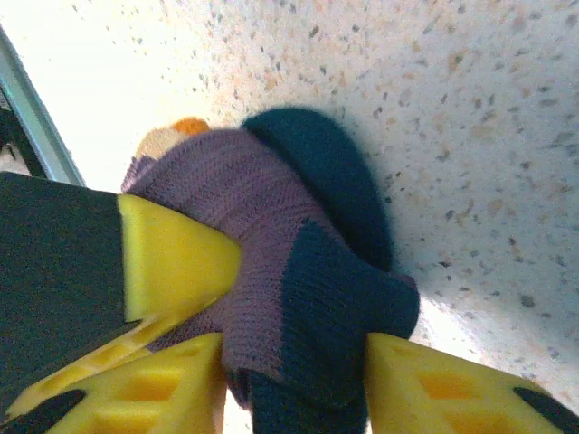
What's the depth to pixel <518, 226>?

3.7 inches.

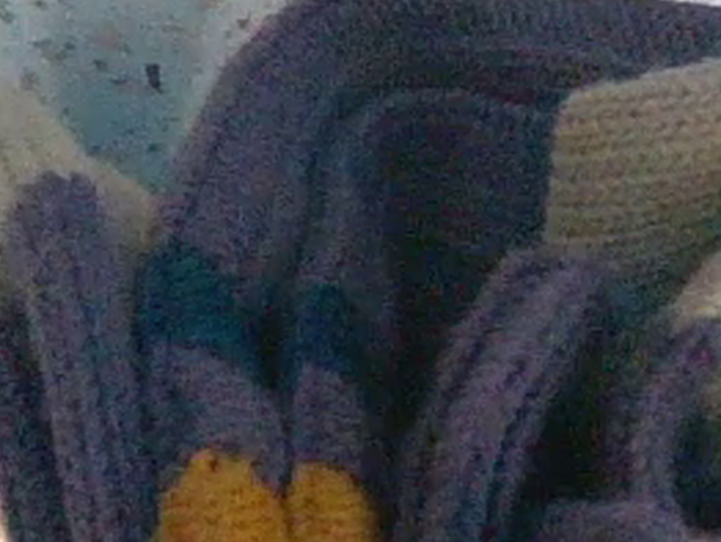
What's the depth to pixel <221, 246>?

2.9 inches.

